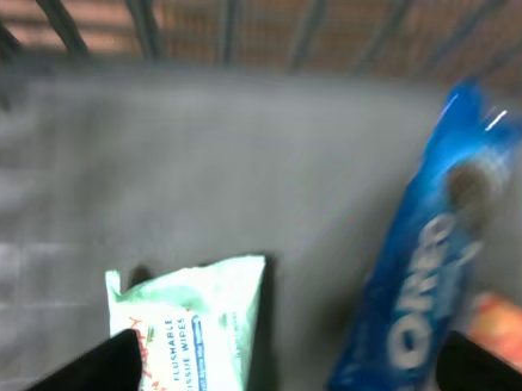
How far does the hand need to go straight ahead to be even with the blue biscuit packet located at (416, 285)? Tell me briefly.
Answer:
The blue biscuit packet is 104 mm ahead.
Check: the blue biscuit packet lies to the left of the end effector?
Answer:
No
